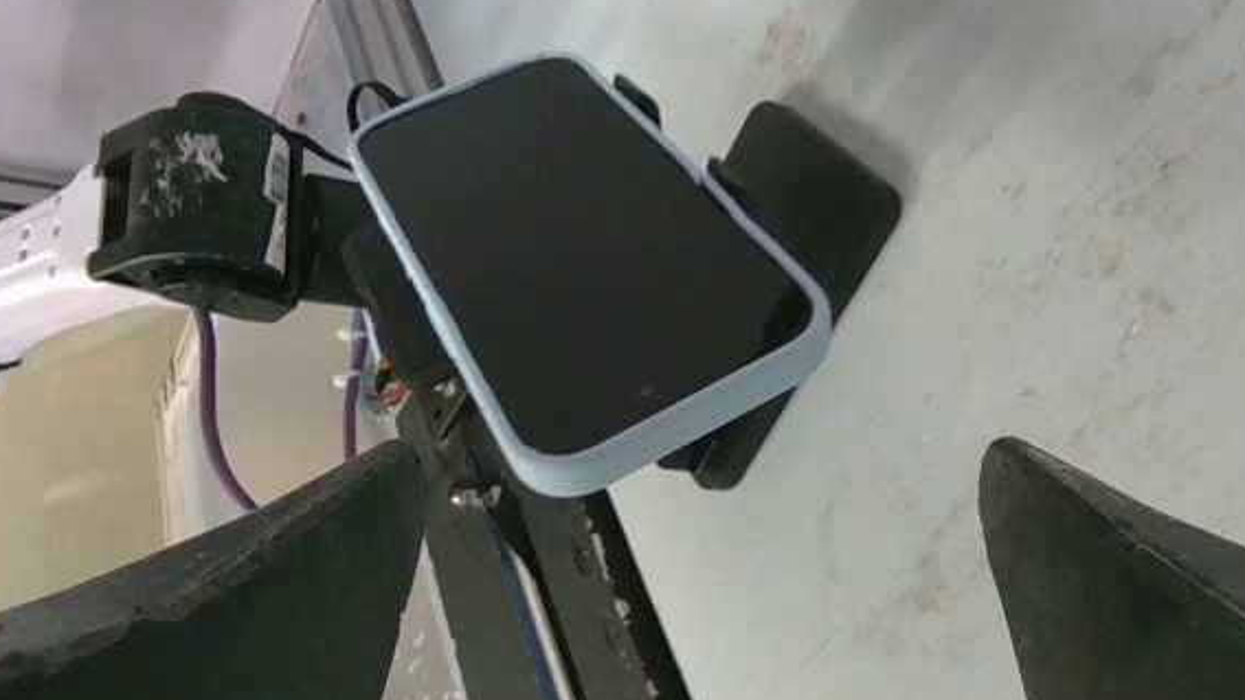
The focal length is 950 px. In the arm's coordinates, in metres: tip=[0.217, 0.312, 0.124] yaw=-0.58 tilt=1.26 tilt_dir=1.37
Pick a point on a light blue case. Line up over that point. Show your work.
Light blue case: at (567, 477)
Spot straight below the gripper: (1073, 478)
Error right in the picture ≈ -0.044 m
Error up in the picture ≈ -0.001 m
Picture right, in the arm's axes = (cos(yaw), sin(yaw)) = (cos(-0.58), sin(-0.58)) = (0.836, -0.548)
Picture up, in the arm's axes = (-sin(yaw), cos(yaw)) = (0.548, 0.836)
Move = error right × picture right + error up × picture up = -0.044 × (0.836, -0.548) + (-0.001) × (0.548, 0.836) = (-0.037, 0.023) m
New position = tip + move = (0.217, 0.312) + (-0.037, 0.023) = (0.180, 0.335) m
Distance to move = √((-0.037)² + 0.023²) = 0.044 m
Lined up before moving (within 0.02 m)? 0.044 ≥ 0.02, so no
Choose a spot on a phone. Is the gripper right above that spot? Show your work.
Phone: at (626, 312)
Spot straight below the gripper: (1073, 478)
Error right in the picture ≈ -0.050 m
Error up in the picture ≈ 0.036 m
Picture right, in the arm's axes = (cos(yaw), sin(yaw)) = (cos(-0.58), sin(-0.58)) = (0.836, -0.548)
Picture up, in the arm's axes = (-sin(yaw), cos(yaw)) = (0.548, 0.836)
Move = error right × picture right + error up × picture up = -0.050 × (0.836, -0.548) + 0.036 × (0.548, 0.836) = (-0.022, 0.057) m
New position = tip + move = (0.217, 0.312) + (-0.022, 0.057) = (0.195, 0.369) m
Distance to move = √((-0.022)² + 0.057²) = 0.061 m
Lined up (within 0.02 m)? 0.061 ≥ 0.02, so no
